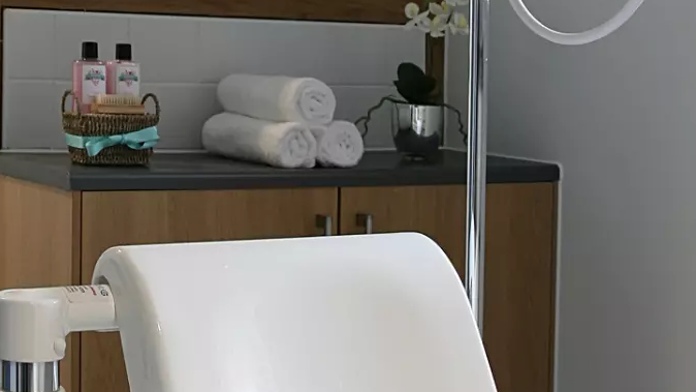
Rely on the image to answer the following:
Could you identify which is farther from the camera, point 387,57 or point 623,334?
point 387,57

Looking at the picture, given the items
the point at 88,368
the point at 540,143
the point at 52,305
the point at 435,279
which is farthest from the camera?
the point at 540,143

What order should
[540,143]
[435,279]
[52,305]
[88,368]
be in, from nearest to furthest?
[52,305] → [435,279] → [88,368] → [540,143]

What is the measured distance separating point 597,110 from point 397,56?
0.61 m

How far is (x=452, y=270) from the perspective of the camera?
1549mm

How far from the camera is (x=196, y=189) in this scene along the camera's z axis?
2453mm

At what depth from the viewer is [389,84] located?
3144 mm

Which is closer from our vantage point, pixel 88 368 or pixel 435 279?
pixel 435 279

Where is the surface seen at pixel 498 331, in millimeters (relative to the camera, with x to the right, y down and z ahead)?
(300, 270, 2740)

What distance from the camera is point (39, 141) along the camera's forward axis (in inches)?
109

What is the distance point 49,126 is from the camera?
278 centimetres

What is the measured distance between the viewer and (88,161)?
2496mm

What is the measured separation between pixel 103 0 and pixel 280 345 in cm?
162

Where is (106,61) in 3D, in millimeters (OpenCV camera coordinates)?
(-471, -262, 2615)

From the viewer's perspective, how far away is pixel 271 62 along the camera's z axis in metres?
3.00

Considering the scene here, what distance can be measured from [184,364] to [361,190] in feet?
4.51

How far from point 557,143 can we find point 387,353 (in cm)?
147

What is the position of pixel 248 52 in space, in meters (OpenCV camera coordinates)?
(-0.22, -0.32, 2.98)

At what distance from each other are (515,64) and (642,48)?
43 centimetres

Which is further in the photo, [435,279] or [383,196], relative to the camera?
[383,196]

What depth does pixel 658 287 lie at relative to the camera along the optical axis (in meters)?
2.56

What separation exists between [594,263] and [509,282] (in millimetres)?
172

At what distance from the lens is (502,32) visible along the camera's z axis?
300cm
